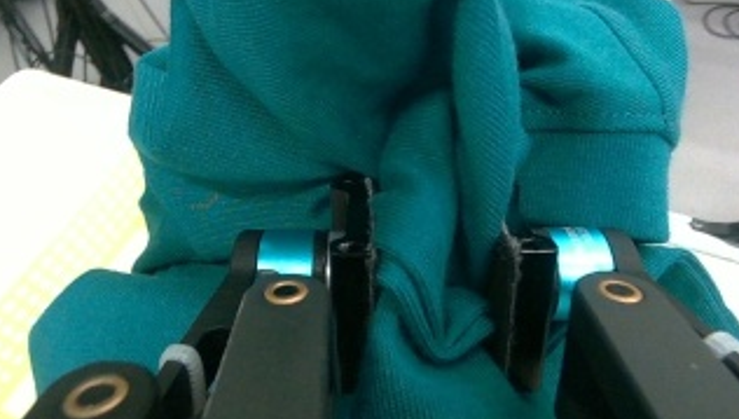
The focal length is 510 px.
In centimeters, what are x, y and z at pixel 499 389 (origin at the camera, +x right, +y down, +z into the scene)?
(2.1, 3.0, 8.5)

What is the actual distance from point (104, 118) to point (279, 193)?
63.8 cm

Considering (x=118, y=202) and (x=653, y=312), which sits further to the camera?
(x=118, y=202)

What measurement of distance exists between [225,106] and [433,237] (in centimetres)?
4.5

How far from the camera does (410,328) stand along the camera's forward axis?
84 millimetres

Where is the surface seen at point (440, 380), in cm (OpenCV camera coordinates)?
(1.1, 2.7, 8.2)

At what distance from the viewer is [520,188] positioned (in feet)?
0.310

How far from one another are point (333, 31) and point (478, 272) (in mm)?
49

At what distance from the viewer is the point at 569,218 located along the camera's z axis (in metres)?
0.092

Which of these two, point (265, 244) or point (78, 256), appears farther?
point (78, 256)

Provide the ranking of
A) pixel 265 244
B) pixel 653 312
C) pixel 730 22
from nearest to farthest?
pixel 653 312, pixel 265 244, pixel 730 22

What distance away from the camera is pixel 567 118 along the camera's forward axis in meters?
0.091

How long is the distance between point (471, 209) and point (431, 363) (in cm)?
2.7

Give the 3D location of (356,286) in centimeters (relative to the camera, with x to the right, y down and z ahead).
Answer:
(-0.2, 1.2, 8.3)

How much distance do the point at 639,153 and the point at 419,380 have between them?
5.5 centimetres

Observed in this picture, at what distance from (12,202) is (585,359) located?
66.2 centimetres

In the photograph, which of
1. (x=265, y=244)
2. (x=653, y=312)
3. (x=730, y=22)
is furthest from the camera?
(x=730, y=22)

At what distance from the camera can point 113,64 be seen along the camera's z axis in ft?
4.571

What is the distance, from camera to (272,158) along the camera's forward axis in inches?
3.74

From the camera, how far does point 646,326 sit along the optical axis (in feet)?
0.210

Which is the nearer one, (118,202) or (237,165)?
(237,165)

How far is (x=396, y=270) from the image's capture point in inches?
3.34

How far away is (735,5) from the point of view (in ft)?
5.705
